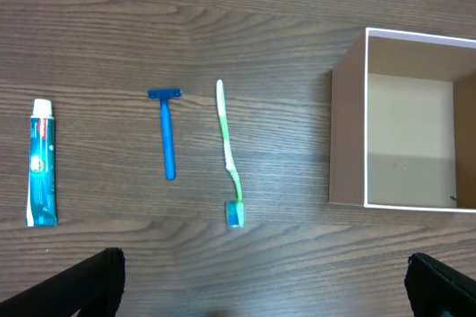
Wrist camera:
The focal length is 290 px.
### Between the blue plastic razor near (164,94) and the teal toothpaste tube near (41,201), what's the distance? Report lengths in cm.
18.6 centimeters

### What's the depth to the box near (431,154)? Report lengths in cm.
40.4 centimeters

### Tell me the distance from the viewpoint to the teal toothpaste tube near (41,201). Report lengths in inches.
12.9 inches

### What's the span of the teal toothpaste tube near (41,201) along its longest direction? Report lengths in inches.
5.7 inches

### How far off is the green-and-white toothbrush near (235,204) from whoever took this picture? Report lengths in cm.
35.3 centimeters

